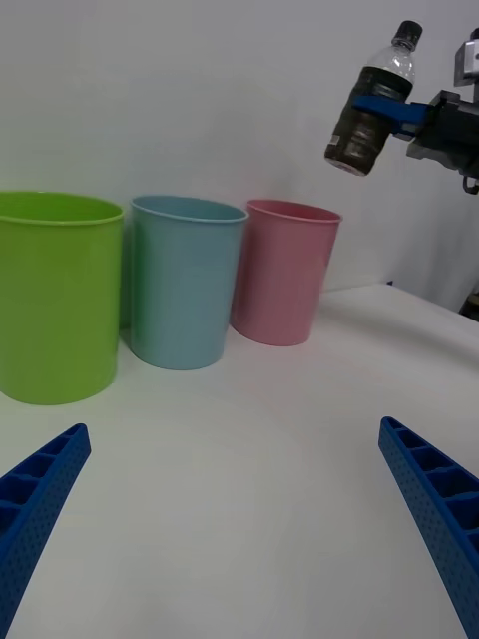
the pink bin near (x=283, y=269) depth from viewpoint - 22.5 in
pixel (x=143, y=62) depth from viewpoint - 18.7 in
viewer distance to the bottle near (x=358, y=134) - 17.3 in
pixel (x=265, y=247) depth value - 22.4 in
